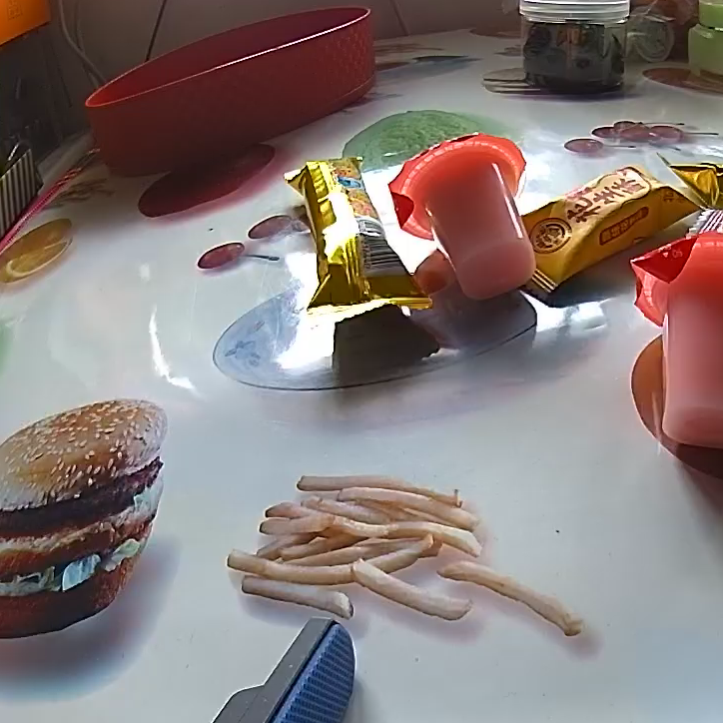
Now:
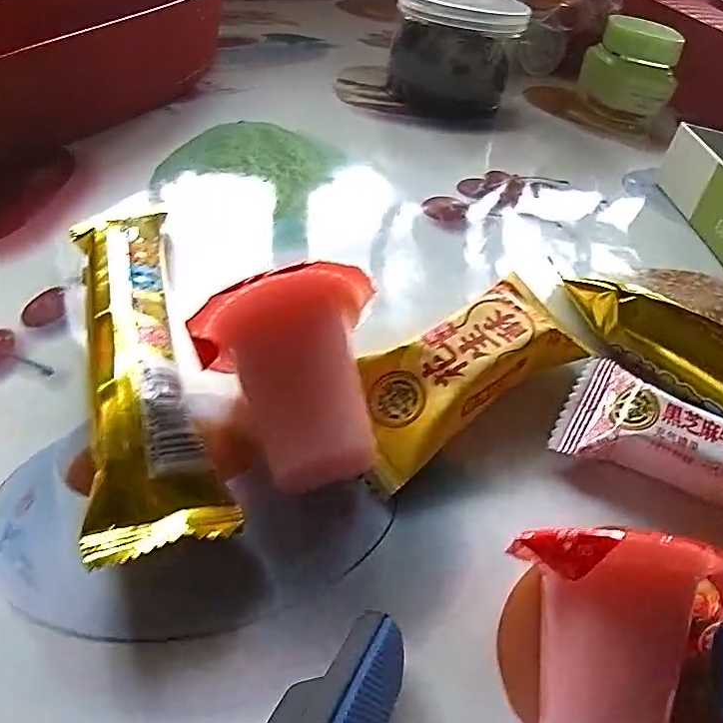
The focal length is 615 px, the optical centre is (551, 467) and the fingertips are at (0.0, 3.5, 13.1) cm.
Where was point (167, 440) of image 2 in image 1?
[376, 255]
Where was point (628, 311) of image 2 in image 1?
out of view
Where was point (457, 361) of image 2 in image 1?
[593, 206]
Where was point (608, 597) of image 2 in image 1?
[702, 290]
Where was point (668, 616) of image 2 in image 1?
out of view
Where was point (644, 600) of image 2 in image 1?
out of view
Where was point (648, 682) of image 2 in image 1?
out of view
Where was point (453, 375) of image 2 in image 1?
[590, 215]
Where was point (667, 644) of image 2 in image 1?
out of view
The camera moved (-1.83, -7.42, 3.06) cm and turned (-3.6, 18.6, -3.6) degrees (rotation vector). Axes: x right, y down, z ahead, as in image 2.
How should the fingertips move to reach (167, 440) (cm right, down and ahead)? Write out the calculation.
Same point in image 1: (376, 255)
Lens distortion: too large to triangulate
Depth ≈ 11.5 cm
Right of the camera ≈ -8.4 cm
Down from the camera ≈ -0.6 cm
Offset = (right, down, depth) - fingertips = (-8.4, -0.6, 11.5) - (0.0, 3.5, 13.1) = (-8.4, -4.1, -1.6) cm
Between the fingers? no
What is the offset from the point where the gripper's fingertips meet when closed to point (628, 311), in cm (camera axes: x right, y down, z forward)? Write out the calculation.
Same point in image 1: out of view, so can't triangulate
Depth ≈ 18.7 cm
Right of the camera ≈ 2.4 cm
Down from the camera ≈ -4.9 cm
Offset = (right, down, depth) - fingertips = (2.4, -4.9, 18.7) - (0.0, 3.5, 13.1) = (2.4, -8.4, 5.6) cm
Between the fingers? no
